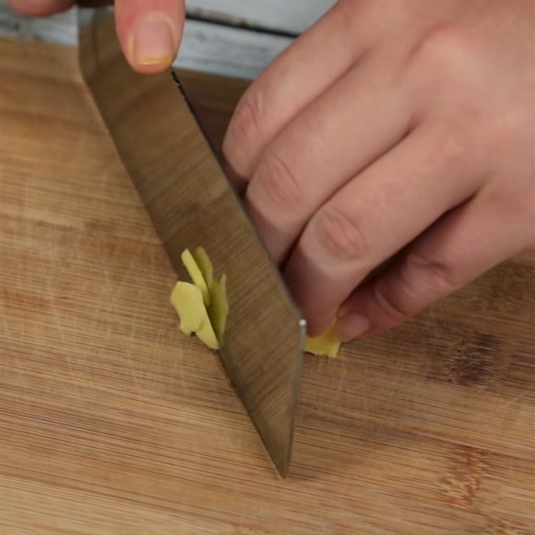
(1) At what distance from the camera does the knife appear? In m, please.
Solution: about 0.379 m
